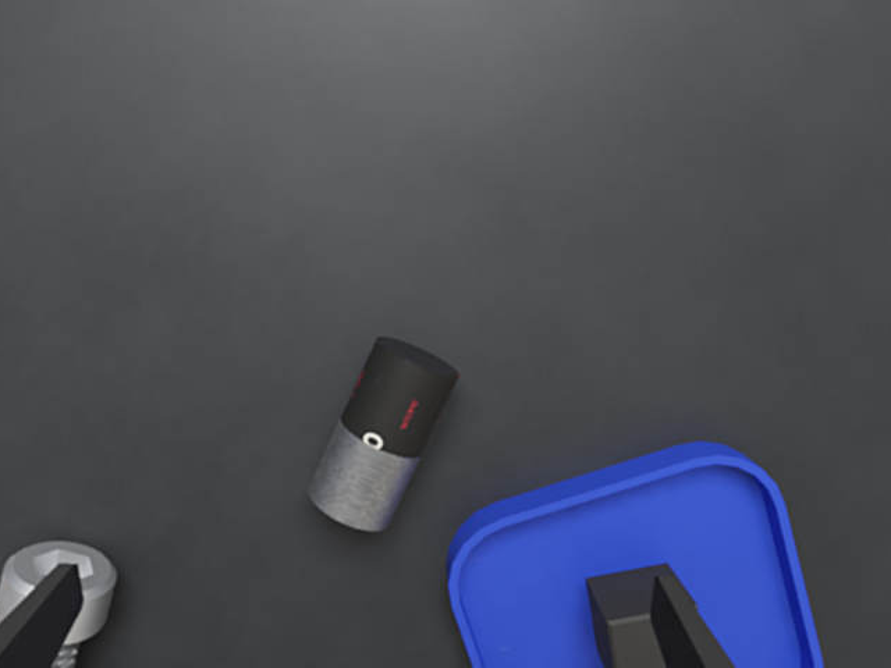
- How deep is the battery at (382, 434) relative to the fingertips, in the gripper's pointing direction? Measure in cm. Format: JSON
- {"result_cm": 8.1}
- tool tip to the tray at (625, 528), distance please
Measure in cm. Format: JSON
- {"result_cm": 13.8}
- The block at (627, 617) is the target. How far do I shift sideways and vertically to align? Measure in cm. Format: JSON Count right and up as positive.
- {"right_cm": 6.8, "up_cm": -6.8}
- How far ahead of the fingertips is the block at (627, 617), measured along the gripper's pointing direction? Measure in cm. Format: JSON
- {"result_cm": 7.4}
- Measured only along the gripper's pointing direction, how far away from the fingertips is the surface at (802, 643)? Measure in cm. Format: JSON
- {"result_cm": 9.6}
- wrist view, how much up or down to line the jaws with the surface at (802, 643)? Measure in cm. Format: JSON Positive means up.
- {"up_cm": -9.5}
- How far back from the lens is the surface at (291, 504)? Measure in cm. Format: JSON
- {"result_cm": 24.2}
